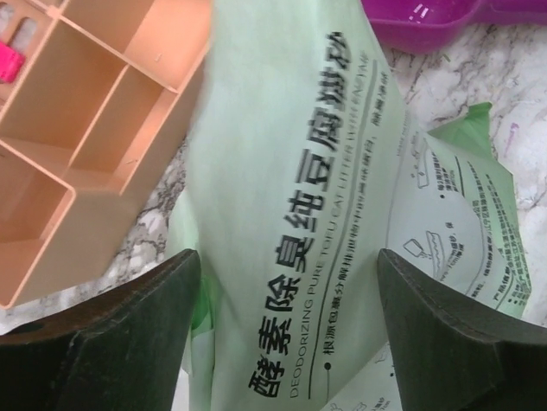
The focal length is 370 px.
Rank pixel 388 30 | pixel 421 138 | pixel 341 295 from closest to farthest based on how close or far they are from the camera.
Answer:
pixel 341 295 → pixel 421 138 → pixel 388 30

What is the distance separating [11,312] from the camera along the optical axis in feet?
1.089

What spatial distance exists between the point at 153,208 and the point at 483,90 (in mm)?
274

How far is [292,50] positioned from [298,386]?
4.54 inches

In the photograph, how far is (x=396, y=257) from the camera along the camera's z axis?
129mm

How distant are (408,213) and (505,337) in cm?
9.8

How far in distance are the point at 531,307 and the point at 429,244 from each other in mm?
179

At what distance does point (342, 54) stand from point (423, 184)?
0.074m

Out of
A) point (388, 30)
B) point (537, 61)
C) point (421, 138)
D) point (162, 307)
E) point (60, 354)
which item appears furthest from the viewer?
point (537, 61)

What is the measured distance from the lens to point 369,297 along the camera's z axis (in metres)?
0.144

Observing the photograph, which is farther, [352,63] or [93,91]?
[93,91]

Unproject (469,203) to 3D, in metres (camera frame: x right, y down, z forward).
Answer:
(0.095, -0.001, 0.173)

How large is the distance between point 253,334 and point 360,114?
8.4 centimetres

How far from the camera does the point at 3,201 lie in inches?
10.58

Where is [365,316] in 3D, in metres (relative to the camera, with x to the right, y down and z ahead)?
(0.036, 0.043, 0.143)

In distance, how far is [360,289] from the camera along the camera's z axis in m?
0.140

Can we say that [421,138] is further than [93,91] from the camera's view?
No

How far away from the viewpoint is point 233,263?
128 mm

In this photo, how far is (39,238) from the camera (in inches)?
12.60

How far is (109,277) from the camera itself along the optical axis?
1.045 feet

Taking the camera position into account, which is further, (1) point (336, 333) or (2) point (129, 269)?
(2) point (129, 269)

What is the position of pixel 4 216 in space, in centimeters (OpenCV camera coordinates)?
(-18.8, 0.8, 27.7)

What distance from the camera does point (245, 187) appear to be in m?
0.126
